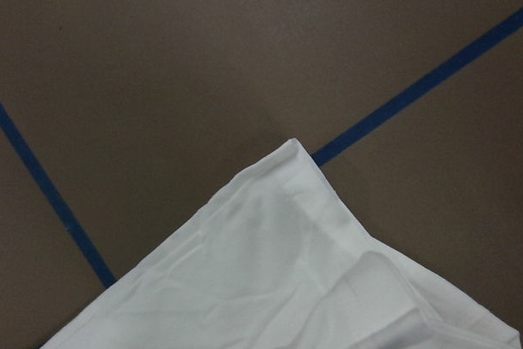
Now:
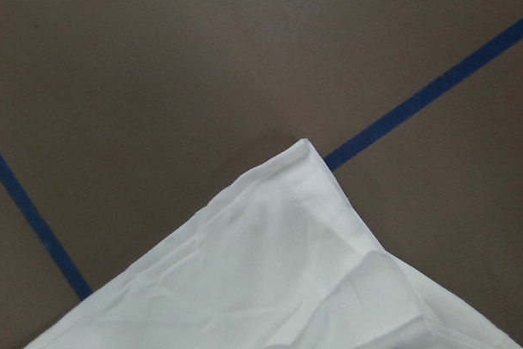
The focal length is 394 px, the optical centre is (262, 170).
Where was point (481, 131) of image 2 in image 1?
[467, 125]
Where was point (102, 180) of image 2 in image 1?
[119, 168]
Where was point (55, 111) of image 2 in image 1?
[77, 105]
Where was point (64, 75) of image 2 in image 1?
[85, 72]
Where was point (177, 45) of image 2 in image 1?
[188, 45]
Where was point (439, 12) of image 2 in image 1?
[429, 14]
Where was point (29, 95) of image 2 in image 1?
[53, 90]
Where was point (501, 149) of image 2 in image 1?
[485, 141]
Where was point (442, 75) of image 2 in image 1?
[431, 72]
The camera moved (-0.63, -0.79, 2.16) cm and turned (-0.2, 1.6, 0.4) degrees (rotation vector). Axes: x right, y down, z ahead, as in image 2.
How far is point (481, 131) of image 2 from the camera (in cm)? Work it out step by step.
In image 1: (467, 125)
Lens distortion: small
Without the rotation = (467, 125) rotated by (0.2, -1.6, -0.4) degrees = (453, 123)
Disparity in x = 453 - 481 = -28 px
Pixels from centre = 453 - 262 = 191 px
Depth = (focal length * move right - pixels from centre * move ahead) / disparity = (394 * (-0.63) - 191 * 2.16) / (-28) = (-248.22 - 412.56) / (-28) = -660.78 / (-28) = 23.6 cm
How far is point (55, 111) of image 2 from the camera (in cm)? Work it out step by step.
In image 1: (77, 105)
Lens distortion: small
Without the rotation = (77, 105) rotated by (0.2, -1.6, -0.4) degrees = (63, 104)
Disparity in x = 63 - 55 = 8 px, too small to triangulate
Estimated depth ~ 24.9 cm
